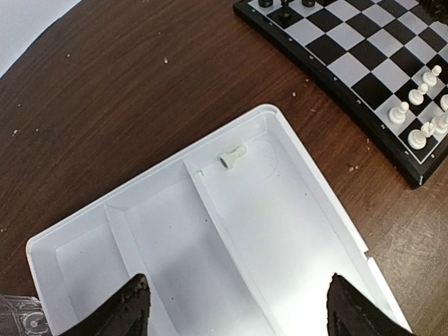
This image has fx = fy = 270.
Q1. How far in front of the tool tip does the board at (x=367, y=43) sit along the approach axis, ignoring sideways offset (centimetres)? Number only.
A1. 21.0

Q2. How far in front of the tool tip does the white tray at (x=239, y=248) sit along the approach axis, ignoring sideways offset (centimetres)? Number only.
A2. 9.6

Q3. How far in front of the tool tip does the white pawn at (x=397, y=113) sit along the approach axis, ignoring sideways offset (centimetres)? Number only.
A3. 14.2

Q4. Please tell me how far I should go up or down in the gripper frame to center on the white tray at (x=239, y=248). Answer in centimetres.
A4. 7.2 down

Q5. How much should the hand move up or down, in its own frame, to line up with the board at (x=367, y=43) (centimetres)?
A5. 8.8 up

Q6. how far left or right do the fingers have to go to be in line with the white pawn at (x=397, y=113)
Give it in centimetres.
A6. 14.0 to the right

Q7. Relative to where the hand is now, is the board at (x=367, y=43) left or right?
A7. right

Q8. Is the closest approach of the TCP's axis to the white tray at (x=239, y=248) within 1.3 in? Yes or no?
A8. no

